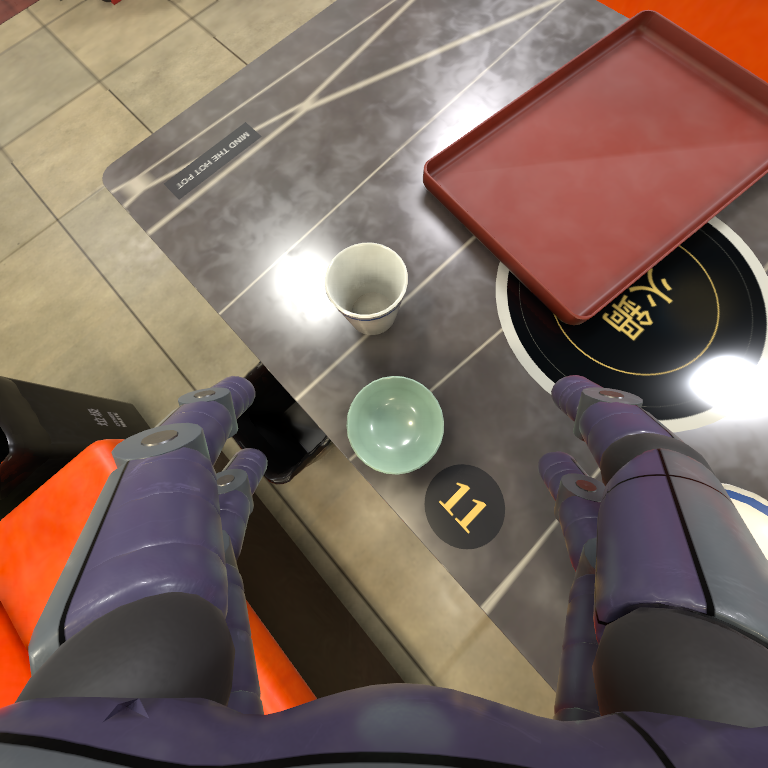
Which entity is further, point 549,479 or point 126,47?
point 126,47

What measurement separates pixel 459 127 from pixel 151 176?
38.4cm

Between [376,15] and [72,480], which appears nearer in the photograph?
[376,15]

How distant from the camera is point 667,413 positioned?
25.5 centimetres

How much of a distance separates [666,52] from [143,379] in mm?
1556

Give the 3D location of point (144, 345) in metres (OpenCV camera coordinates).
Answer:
(-0.979, -0.157, 1.117)

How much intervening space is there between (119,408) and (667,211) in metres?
1.459

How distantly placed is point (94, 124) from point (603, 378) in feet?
7.820

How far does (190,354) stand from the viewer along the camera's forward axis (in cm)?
110.0

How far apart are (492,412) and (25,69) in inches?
115.38

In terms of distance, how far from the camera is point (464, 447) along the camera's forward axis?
25.8 centimetres

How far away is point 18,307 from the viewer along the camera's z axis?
118.0cm

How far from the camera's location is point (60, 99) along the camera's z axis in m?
1.417

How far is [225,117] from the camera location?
1.157ft

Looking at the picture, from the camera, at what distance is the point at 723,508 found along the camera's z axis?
51mm

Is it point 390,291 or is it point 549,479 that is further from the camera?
point 390,291

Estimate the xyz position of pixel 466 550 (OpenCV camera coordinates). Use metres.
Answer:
(0.073, 0.146, 0.240)

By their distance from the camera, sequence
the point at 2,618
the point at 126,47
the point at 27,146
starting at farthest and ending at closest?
the point at 126,47 → the point at 27,146 → the point at 2,618

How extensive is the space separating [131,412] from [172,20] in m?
2.164

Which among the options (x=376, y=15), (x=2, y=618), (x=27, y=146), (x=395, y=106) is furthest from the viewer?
(x=27, y=146)

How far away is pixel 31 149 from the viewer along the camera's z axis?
1357mm

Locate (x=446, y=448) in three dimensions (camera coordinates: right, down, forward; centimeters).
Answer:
(5.9, 6.1, 25.8)

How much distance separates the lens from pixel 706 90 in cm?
32.3
